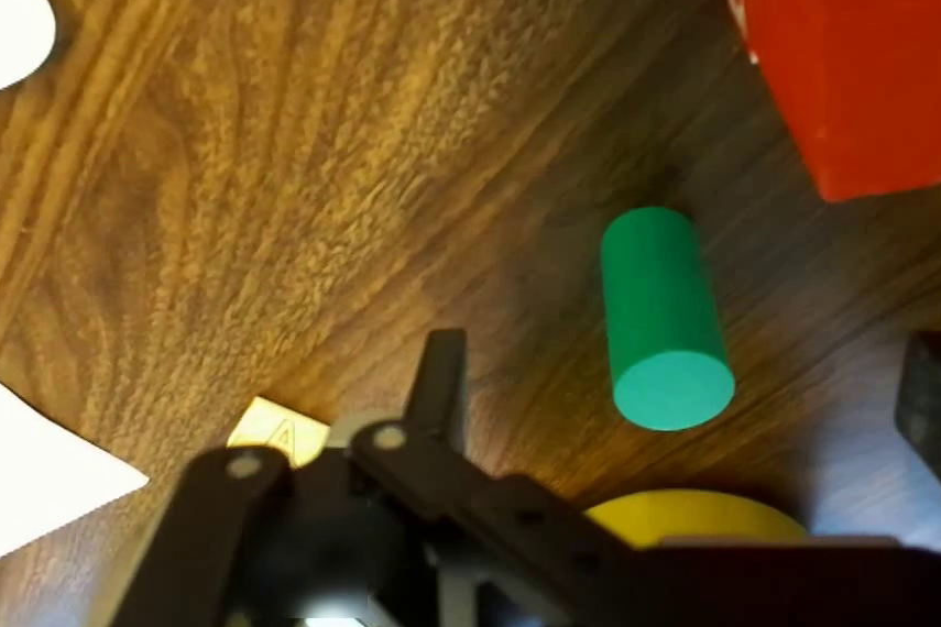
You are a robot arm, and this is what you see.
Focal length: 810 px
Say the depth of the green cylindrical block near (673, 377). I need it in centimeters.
Approx. 19 cm
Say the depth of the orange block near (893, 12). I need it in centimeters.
Approx. 10 cm
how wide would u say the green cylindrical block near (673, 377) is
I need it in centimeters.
Approx. 3 cm
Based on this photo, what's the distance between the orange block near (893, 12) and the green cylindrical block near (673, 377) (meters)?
Approx. 0.10 m
